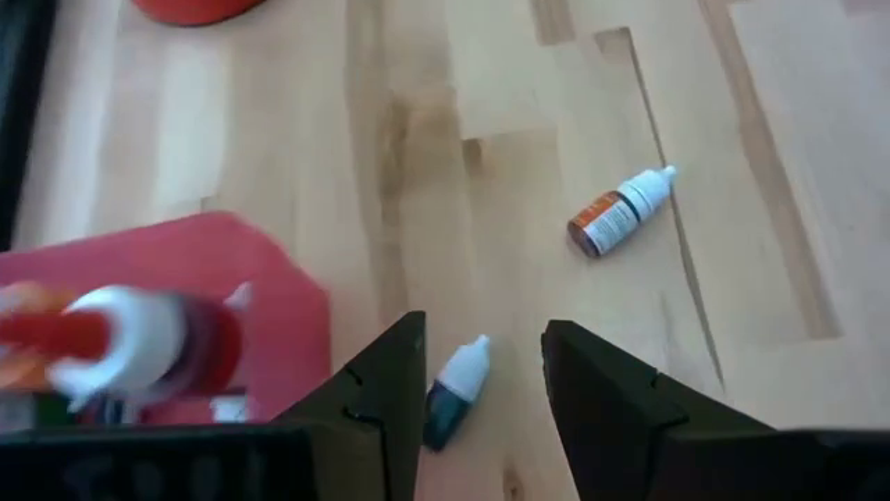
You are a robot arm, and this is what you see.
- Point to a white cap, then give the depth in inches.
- <644, 191>, 7.0 inches
